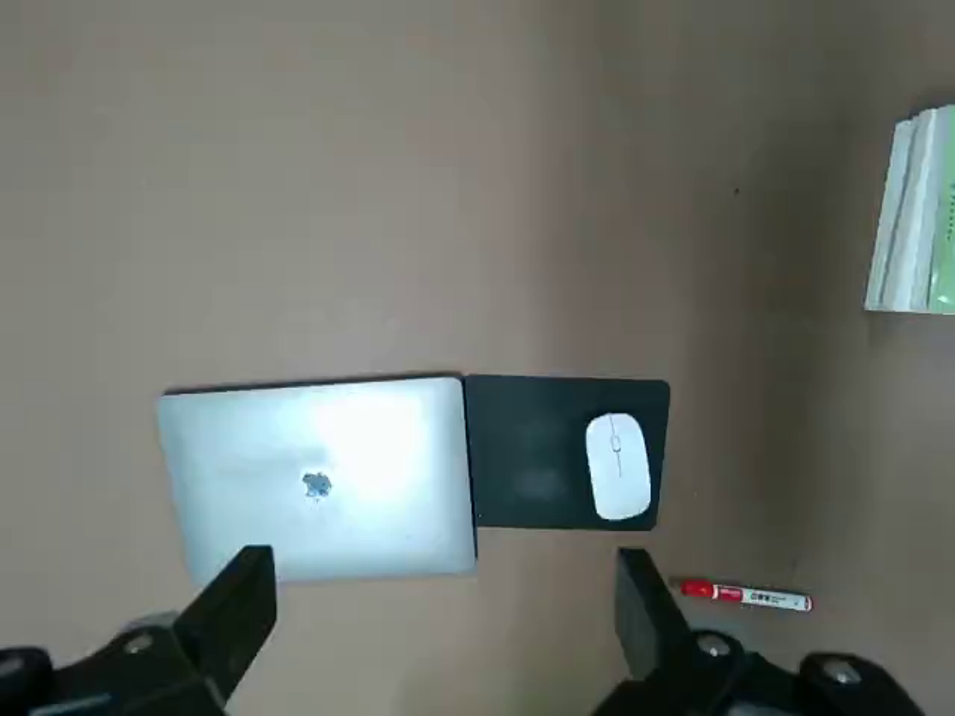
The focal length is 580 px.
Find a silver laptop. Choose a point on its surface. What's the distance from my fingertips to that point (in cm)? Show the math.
Where the fingertips would meet: pixel (449, 554), depth ~ 15.6 cm
Silver laptop: pixel (343, 476), depth ~ 58.4 cm
Forward = object depth - fingertip depth = 58.4 - 15.6 = 42.8 cm
Right of the fingertips ~ -12.9 cm
Down from the fingertips ~ 6.1 cm
Distance = sqrt(forward**2 + right**2 + down**2) = sqrt(42.8**2 + (-12.9)**2 + 6.1**2) = 45.1 cm
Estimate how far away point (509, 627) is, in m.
0.634
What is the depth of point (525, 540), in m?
0.613
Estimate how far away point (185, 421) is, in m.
0.575
